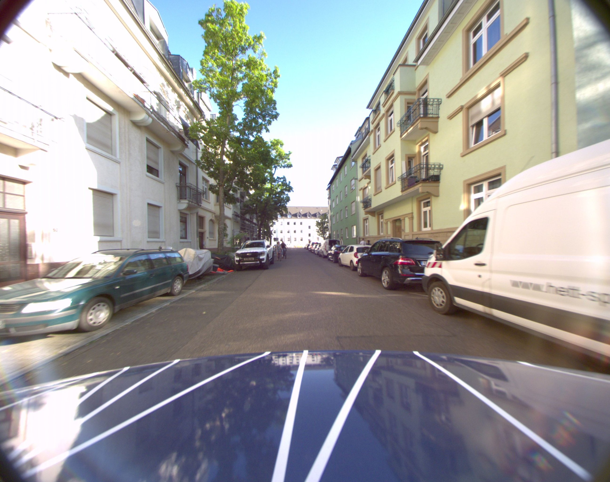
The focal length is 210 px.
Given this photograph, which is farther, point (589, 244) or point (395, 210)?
point (395, 210)

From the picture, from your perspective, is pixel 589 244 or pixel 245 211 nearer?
pixel 589 244

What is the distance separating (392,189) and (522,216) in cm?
1175

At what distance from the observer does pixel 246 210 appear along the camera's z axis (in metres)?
25.7

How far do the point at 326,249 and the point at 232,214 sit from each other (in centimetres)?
1064

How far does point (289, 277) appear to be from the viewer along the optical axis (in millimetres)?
10593

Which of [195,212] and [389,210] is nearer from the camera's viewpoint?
[195,212]

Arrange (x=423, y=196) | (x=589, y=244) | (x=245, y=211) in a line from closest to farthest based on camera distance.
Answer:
(x=589, y=244)
(x=423, y=196)
(x=245, y=211)

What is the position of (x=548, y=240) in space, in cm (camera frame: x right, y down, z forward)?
(299, -3, 264)

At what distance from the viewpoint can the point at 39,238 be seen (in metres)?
6.33

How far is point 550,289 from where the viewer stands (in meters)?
2.56

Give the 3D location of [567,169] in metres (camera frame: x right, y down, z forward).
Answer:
(3.11, -0.88, 2.56)

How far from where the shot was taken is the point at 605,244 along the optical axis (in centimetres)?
214

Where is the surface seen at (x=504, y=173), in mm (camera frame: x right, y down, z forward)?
(7037, -2487, 7600)

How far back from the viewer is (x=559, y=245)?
2.52m

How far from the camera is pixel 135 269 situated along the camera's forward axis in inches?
217

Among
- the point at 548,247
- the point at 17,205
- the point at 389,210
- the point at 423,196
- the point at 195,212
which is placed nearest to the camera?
the point at 548,247

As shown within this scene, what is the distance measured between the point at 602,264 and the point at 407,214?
12.5 meters

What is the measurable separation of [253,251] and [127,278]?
7.96 metres

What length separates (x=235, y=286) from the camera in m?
8.65

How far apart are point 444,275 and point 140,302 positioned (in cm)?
698

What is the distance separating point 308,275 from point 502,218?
8712 mm

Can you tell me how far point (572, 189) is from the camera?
2.47 m
